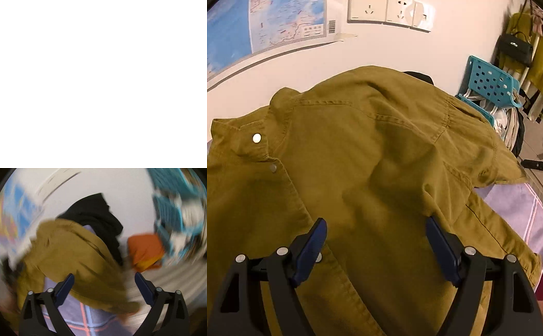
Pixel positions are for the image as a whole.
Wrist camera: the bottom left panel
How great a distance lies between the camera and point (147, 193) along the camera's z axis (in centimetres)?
30.5

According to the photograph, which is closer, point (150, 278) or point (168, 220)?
point (168, 220)

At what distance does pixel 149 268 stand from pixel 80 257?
60.5cm

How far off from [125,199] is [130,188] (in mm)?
78

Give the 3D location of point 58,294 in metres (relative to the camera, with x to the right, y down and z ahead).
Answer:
(-0.045, 0.042, 0.063)

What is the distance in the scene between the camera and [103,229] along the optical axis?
295 mm

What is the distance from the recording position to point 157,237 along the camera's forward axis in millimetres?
522

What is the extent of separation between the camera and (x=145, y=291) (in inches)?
2.88

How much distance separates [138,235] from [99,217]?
385 millimetres

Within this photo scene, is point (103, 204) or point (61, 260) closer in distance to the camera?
point (61, 260)

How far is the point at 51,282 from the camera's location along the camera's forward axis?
0.17 metres

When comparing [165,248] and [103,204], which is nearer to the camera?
[103,204]

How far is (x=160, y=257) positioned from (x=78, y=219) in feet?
1.92

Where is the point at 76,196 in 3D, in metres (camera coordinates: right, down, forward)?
(-0.144, -0.295, 0.327)

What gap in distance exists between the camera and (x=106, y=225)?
1.088ft

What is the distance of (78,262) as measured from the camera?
0.515 feet

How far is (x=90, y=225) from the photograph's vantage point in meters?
0.27
